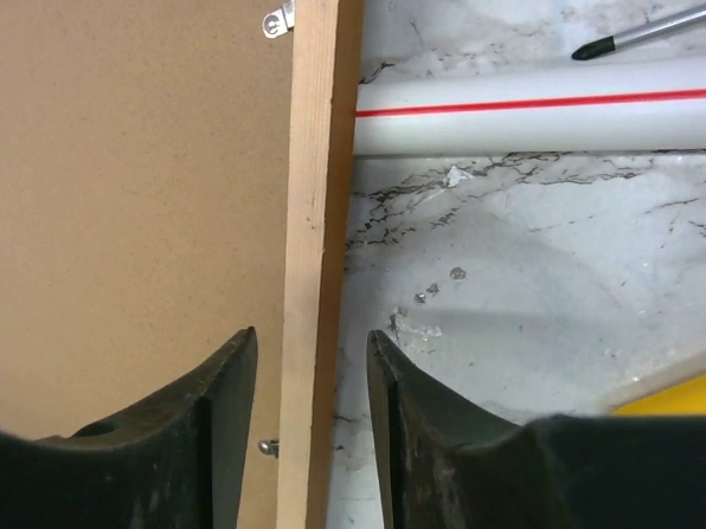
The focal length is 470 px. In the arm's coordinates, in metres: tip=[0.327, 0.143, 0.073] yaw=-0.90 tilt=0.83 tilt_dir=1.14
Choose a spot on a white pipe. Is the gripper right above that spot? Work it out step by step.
White pipe: at (636, 105)
Where the gripper would land: (378, 307)
Gap right in the image ~ 0.088 m
Gap up in the image ~ 0.069 m
Image right, in the arm's axes = (cos(yaw), sin(yaw)) = (cos(-0.90), sin(-0.90)) = (0.622, -0.783)
Image up, in the arm's axes = (-sin(yaw), cos(yaw)) = (0.783, 0.622)
Move = gap right * image right + gap up * image up = 0.088 * (0.622, -0.783) + 0.069 * (0.783, 0.622) = (0.109, -0.026) m
New position = tip + move = (0.327, 0.143) + (0.109, -0.026) = (0.436, 0.117) m
Distance to move = sqrt(0.109**2 + (-0.026)**2) = 0.112 m
Lined up (within 0.02 m)? 0.112 >= 0.02, so no
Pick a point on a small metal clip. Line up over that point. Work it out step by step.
Small metal clip: at (277, 23)
Where the gripper would land: (378, 307)
Gap right in the image ~ -0.019 m
Gap up in the image ~ 0.105 m
Image right, in the arm's axes = (cos(yaw), sin(yaw)) = (cos(-0.90), sin(-0.90)) = (0.622, -0.783)
Image up, in the arm's axes = (-sin(yaw), cos(yaw)) = (0.783, 0.622)
Move = gap right * image right + gap up * image up = -0.019 * (0.622, -0.783) + 0.105 * (0.783, 0.622) = (0.070, 0.080) m
New position = tip + move = (0.327, 0.143) + (0.070, 0.080) = (0.397, 0.223) m
Distance to move = sqrt(0.070**2 + 0.080**2) = 0.106 m
Lined up before the move (within 0.02 m)? 0.106 >= 0.02, so no
